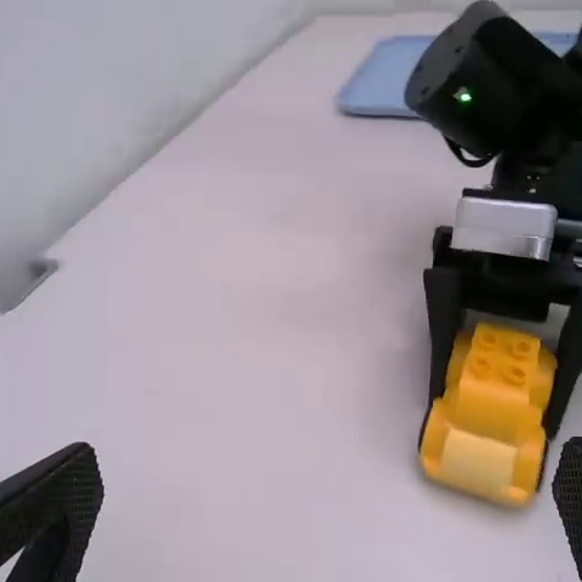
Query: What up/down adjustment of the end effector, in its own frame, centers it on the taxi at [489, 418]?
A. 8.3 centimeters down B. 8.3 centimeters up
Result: A.
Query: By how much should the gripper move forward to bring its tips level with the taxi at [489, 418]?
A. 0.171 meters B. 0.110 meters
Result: B.
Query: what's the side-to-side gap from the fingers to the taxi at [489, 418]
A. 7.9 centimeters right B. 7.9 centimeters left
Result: A.
